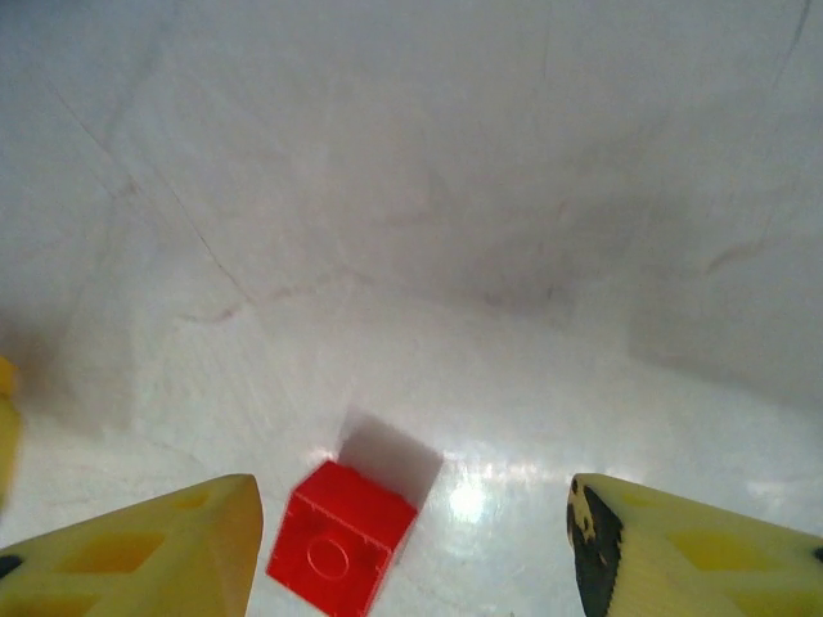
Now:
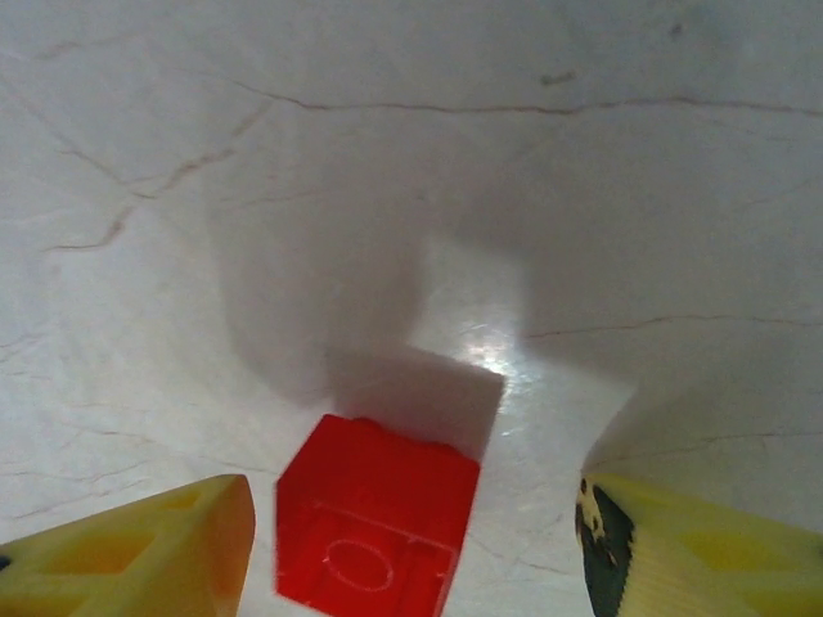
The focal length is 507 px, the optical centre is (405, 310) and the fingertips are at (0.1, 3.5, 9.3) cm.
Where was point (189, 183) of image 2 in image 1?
[282, 301]
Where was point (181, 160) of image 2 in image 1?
[281, 285]
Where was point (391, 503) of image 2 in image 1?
[356, 517]
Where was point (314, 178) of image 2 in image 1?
[356, 318]
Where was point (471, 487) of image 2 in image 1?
[408, 521]
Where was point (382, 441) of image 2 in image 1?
[359, 483]
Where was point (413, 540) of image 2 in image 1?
[366, 541]
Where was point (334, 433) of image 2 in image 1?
[330, 472]
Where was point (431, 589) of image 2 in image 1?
[370, 580]
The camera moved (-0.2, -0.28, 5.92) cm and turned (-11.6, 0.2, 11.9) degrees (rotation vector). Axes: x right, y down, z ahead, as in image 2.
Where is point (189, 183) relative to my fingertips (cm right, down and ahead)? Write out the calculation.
Same point in image 1: (282, 301)
Lens distortion: small
With the camera's turn undone = (282, 301) rotated by (11.6, -0.2, -11.9) degrees = (268, 224)
Disparity in x = 268 − 189 = 79 px
Pixels from centre = 268 − 405 = -137 px
Depth = (focal length × move right − pixels from centre × move ahead) ÷ disparity = (507 × (-0.2) − (-137) × 5.92) ÷ 79 = (-101.4 − (-811.04)) ÷ 79 = 709.64 ÷ 79 = 9.0 cm
Right of the camera = (x − centre x) × depth ÷ focal length = (189 − 405) × 9.0 ÷ 507 = -3.8 cm
Down from the camera = (y − centre y) × depth ÷ focal length = (183 − 310) × 9.0 ÷ 507 = -2.3 cm
From the fingertips = (right, down, depth) − fingertips = (-3.8, -2.3, 9.0) − (0.1, 3.5, 9.3) = (-3.9, -5.8, -0.3) cm
Between the fingers? no
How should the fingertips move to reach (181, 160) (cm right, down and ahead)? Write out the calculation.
Same point in image 1: (281, 285)
Lens distortion: small
With the camera's turn undone = (281, 285) rotated by (11.6, -0.2, -11.9) degrees = (263, 208)
Disparity in x = 263 − 181 = 82 px
Pixels from centre = 263 − 405 = -142 px
Depth = (focal length × move right − pixels from centre × move ahead) ÷ disparity = (507 × (-0.2) − (-142) × 5.92) ÷ 82 = (-101.4 − (-840.64)) ÷ 82 = 739.24 ÷ 82 = 9.0 cm
Right of the camera = (x − centre x) × depth ÷ focal length = (181 − 405) × 9.0 ÷ 507 = -4.0 cm
Down from the camera = (y − centre y) × depth ÷ focal length = (160 − 310) × 9.0 ÷ 507 = -2.7 cm
From the fingertips = (right, down, depth) − fingertips = (-4.0, -2.7, 9.0) − (0.1, 3.5, 9.3) = (-4.1, -6.2, -0.3) cm
Between the fingers? no
